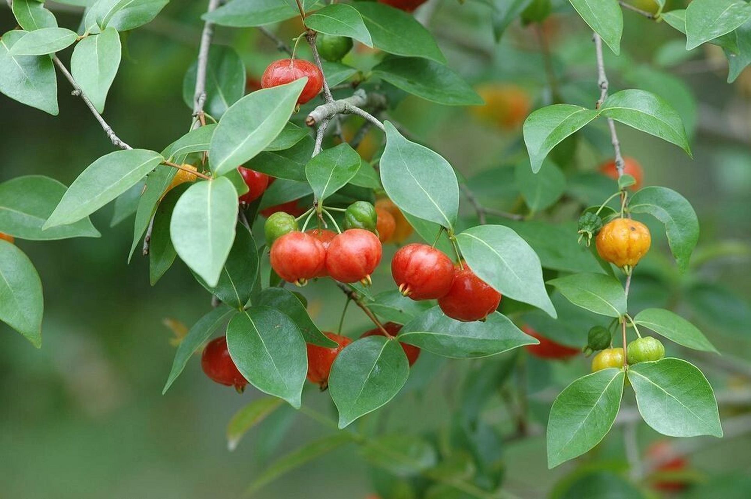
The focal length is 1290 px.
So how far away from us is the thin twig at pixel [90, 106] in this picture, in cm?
I'd say 42.1 cm.
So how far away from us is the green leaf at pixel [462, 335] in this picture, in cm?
I'd say 42.6 cm.
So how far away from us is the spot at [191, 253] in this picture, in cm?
I'd say 34.8 cm.
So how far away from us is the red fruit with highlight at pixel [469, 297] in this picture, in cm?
I'd say 40.5 cm.
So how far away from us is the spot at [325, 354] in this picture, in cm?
I'd say 44.0 cm.
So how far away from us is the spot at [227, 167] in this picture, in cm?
I'd say 38.0 cm.
